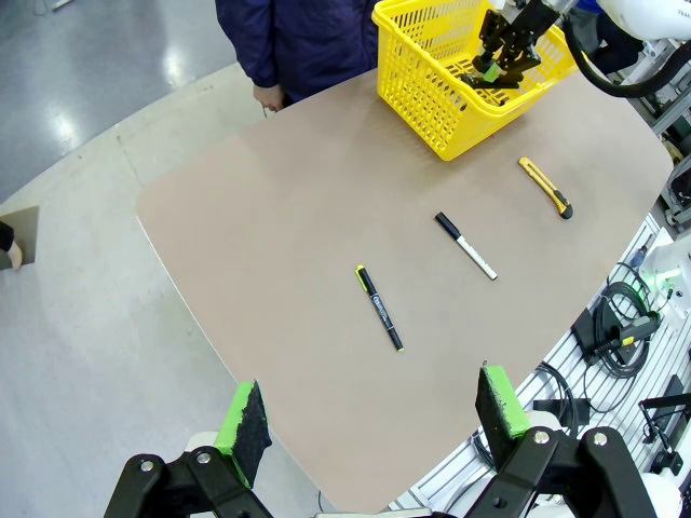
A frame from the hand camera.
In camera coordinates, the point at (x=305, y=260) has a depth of 0.56 meters.
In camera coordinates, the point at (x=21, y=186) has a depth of 1.40 meters.
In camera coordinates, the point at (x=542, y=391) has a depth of 0.68 meters.
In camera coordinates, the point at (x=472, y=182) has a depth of 0.64 meters.
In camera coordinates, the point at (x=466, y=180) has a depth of 0.64 meters.
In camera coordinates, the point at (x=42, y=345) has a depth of 1.21 meters.
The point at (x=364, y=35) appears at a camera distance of 0.78 meters.
